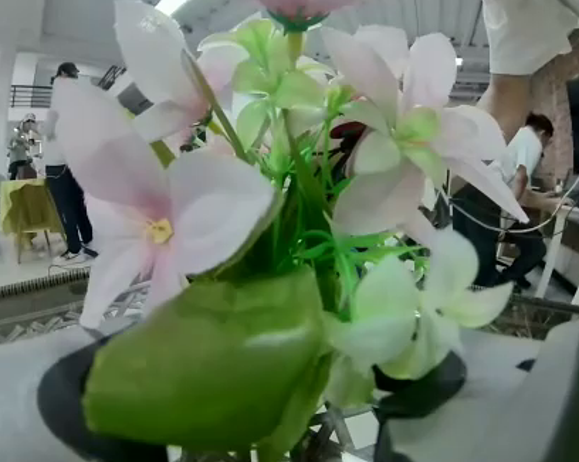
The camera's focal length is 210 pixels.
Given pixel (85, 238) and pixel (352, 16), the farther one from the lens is pixel (352, 16).
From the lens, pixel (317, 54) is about 299 centimetres away.
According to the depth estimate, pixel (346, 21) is 208 centimetres from the camera.
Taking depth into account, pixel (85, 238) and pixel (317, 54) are 420 centimetres apart.
